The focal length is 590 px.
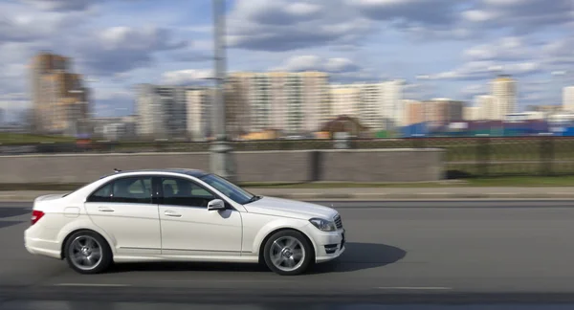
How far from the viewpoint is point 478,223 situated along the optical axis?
40.5ft

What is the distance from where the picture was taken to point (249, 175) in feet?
76.7

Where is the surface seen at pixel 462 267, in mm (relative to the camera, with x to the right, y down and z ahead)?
(2405, 1540, 8078)

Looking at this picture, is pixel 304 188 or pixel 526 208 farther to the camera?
pixel 304 188

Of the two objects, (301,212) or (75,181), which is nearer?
(301,212)

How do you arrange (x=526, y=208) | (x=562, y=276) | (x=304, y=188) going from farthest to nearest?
1. (x=304, y=188)
2. (x=526, y=208)
3. (x=562, y=276)

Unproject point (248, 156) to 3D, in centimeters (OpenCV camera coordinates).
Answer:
(-153, 6, 2334)

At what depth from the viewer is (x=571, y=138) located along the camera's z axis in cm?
2491

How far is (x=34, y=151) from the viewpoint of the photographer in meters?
32.8

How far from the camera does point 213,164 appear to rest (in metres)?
19.4

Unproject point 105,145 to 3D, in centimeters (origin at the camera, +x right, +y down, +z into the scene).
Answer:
(-842, -42, 2738)

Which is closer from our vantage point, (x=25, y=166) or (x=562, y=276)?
(x=562, y=276)

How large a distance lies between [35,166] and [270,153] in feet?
32.2

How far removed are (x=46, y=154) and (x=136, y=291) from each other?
63.9 feet

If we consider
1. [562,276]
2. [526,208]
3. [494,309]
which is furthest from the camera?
[526,208]

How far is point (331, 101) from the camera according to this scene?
185 feet

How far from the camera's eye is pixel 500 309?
20.0 feet

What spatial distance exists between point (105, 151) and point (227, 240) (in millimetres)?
21099

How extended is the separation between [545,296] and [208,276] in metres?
4.11

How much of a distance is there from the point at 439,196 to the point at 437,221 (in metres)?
5.64

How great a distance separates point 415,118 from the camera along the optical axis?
1838 inches

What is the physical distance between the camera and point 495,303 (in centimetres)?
631

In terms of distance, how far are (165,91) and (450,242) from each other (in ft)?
185
